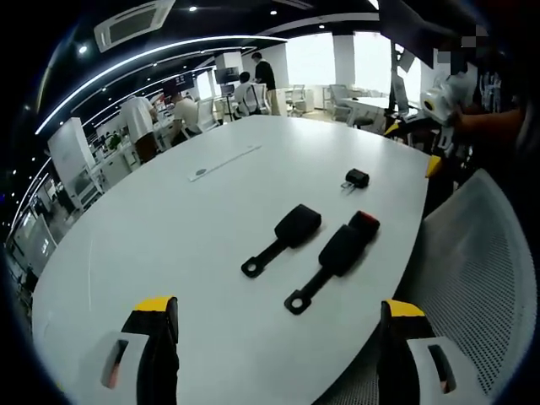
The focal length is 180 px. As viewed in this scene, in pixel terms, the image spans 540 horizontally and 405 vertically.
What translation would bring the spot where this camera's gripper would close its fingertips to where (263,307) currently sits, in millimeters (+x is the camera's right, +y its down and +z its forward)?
(-24, 73, 112)

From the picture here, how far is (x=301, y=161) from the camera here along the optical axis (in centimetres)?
50.6

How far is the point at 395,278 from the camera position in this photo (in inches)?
8.98

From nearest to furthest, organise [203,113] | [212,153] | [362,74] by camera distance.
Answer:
[212,153] → [203,113] → [362,74]

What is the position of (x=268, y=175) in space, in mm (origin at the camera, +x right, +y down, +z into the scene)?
(-25, -103, 465)

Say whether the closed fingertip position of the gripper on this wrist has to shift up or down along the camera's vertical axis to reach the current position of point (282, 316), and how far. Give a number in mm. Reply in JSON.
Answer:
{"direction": "down", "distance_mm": 81}

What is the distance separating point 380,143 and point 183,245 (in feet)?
2.411

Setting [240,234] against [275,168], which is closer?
[240,234]

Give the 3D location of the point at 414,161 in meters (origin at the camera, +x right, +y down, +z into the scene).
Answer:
(0.486, -0.187, 0.484)

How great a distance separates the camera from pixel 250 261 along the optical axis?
27.7 centimetres

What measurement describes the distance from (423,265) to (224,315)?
0.336 metres

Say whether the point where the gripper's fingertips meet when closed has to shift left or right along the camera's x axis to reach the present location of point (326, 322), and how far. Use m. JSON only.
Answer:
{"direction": "right", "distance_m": 0.061}

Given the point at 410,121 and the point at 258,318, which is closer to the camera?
the point at 258,318

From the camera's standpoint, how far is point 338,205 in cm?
35.9

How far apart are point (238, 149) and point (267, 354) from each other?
0.620m

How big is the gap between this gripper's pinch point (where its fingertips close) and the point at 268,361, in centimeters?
14.0

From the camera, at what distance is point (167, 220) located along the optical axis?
37.5cm

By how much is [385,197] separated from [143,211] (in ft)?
2.114

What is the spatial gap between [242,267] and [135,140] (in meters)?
2.624

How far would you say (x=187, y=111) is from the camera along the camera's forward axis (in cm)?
166.4

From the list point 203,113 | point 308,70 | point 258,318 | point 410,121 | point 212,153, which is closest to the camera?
point 258,318

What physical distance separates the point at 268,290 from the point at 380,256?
0.191m

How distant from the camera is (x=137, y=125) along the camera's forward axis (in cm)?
162.6

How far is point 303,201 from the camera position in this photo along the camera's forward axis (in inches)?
14.85

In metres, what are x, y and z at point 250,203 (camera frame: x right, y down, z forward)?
(-0.061, -0.022, 0.388)

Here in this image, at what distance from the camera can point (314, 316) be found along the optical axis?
21.1 cm
